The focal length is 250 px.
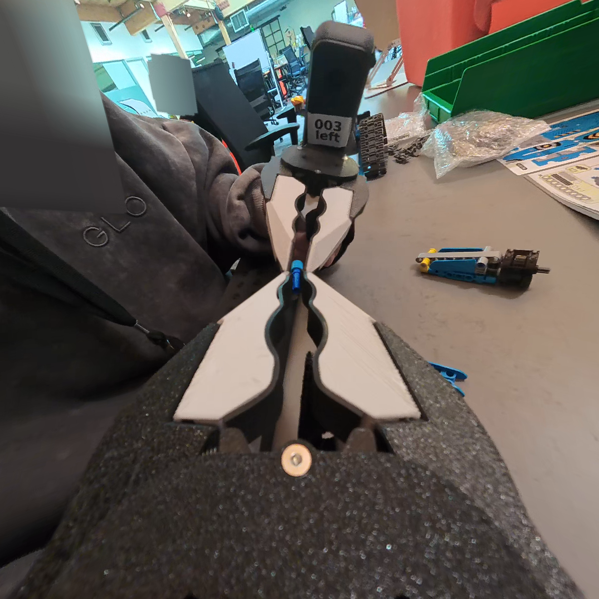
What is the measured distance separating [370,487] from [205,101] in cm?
141.7

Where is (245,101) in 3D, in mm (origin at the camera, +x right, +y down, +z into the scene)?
(-281, -1039, 1321)

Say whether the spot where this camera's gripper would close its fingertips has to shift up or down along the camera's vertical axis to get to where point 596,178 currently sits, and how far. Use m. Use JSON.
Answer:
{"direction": "up", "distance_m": 0.116}

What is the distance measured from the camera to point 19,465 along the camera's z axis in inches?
6.85

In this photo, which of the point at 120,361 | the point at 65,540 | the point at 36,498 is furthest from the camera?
the point at 120,361

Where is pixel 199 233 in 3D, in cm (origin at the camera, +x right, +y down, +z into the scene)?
(-15.6, -10.4, 39.3)

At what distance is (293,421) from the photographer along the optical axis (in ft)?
0.659

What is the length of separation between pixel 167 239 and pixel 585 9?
0.818 meters

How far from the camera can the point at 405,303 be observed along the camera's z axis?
0.805 ft

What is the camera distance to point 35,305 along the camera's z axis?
20.4cm

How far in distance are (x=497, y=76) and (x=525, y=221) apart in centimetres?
27.8

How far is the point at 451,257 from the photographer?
0.785ft

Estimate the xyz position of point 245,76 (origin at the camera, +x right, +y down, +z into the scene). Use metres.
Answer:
(-0.776, -3.177, 3.581)

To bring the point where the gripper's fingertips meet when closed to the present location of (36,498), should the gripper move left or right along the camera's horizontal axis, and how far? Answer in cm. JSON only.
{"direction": "left", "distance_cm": 18.1}

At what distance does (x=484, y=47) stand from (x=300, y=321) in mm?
670

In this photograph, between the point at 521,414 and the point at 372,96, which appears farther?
the point at 372,96

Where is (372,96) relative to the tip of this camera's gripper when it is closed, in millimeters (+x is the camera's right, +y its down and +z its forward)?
(267, -724, 765)

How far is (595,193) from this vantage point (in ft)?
0.835

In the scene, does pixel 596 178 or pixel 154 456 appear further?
pixel 596 178

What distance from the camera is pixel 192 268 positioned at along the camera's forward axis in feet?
1.132

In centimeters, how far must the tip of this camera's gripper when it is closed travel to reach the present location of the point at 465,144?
36.7

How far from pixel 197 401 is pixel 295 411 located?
156 mm

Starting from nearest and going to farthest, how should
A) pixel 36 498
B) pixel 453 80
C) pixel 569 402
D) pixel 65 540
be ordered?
pixel 65 540 < pixel 569 402 < pixel 36 498 < pixel 453 80

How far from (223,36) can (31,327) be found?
284.10 inches

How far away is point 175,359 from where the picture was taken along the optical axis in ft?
0.262

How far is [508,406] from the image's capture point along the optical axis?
6.40 inches

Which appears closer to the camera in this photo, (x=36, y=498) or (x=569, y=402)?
(x=569, y=402)
